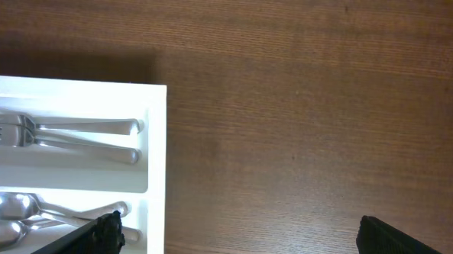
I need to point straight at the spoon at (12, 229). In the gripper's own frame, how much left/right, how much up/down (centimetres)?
27.9 centimetres to the left, then 16.0 centimetres down.
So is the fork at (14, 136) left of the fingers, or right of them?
Left.
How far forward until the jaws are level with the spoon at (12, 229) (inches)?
6.0 inches.
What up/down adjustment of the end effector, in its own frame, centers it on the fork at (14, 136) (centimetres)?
5.2 centimetres down.
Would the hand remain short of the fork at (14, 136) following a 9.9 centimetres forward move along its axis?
Yes.
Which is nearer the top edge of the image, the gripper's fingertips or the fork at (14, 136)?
The fork at (14, 136).
